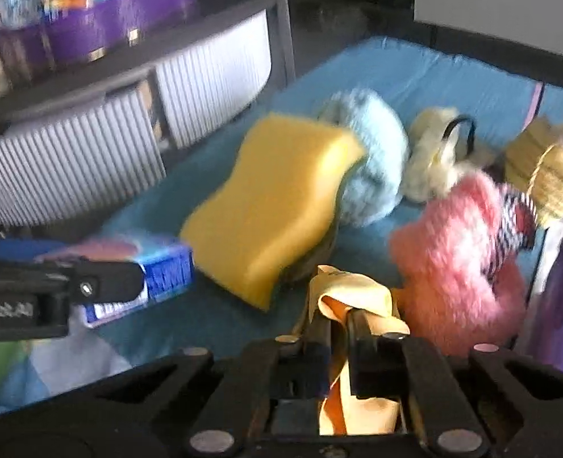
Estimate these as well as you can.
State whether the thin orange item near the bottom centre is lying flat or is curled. Curled
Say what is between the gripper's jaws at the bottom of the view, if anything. A thin, curled yellow-orange piece of material is between the jaws.
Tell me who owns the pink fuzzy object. I can't tell who owns it from the photo.
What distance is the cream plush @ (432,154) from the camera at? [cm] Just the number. 23.5
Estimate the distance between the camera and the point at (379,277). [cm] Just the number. 22.6
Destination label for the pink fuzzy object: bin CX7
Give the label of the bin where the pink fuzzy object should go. Bin CX7
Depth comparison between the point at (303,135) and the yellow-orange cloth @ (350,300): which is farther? point at (303,135)
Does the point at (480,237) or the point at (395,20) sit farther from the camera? point at (395,20)
